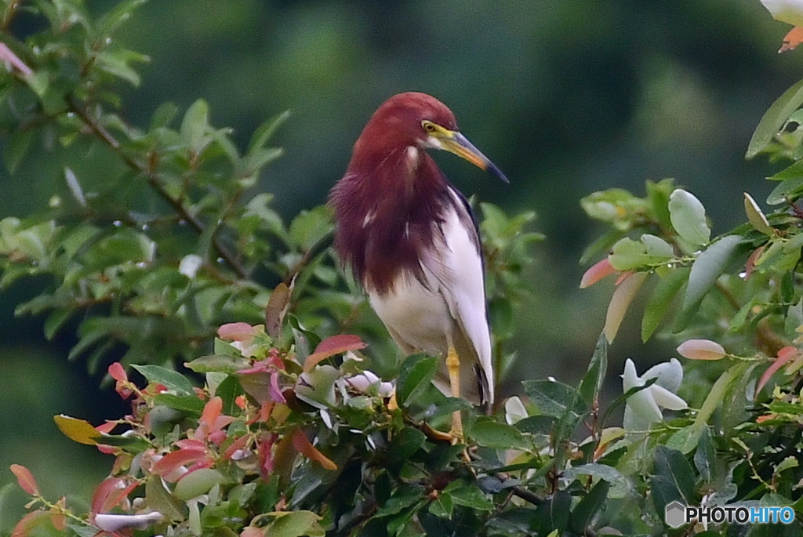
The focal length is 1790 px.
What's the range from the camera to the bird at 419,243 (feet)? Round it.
5 feet.
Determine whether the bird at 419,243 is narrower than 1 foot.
Yes.
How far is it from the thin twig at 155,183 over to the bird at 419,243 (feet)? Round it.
1 foot.
